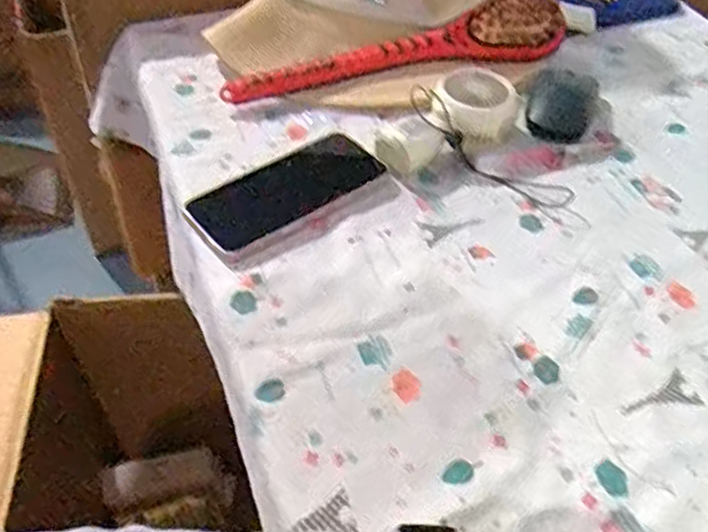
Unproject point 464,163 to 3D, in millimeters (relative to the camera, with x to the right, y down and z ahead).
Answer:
(92, -86, 596)

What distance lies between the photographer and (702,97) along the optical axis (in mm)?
692

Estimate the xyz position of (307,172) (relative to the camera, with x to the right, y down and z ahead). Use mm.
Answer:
(-37, -74, 565)

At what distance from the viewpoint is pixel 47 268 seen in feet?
5.46

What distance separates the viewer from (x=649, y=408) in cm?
43.7

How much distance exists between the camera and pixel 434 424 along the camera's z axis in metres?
0.42

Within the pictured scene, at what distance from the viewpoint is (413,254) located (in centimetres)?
52.8

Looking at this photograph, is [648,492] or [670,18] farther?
[670,18]

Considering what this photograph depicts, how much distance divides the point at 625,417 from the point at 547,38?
41.8cm

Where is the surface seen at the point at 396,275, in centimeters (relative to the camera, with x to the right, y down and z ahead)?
(3.0, 0.7, 51.3)

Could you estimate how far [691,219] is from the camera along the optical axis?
0.56 meters

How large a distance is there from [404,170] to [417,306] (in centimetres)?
13.9

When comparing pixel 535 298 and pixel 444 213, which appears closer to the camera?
pixel 535 298

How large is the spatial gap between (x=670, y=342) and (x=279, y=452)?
0.27 m

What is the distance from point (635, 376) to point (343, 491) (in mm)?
201

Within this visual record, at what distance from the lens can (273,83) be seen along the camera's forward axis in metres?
0.66

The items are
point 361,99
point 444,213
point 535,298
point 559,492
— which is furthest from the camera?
point 361,99

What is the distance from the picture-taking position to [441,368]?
0.46 meters

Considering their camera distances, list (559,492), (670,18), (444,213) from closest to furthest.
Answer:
(559,492), (444,213), (670,18)

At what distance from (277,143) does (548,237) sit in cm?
24.3

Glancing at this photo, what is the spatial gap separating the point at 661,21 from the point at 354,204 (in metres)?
0.48

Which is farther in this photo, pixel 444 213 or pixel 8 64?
pixel 8 64

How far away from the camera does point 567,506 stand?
0.39 metres
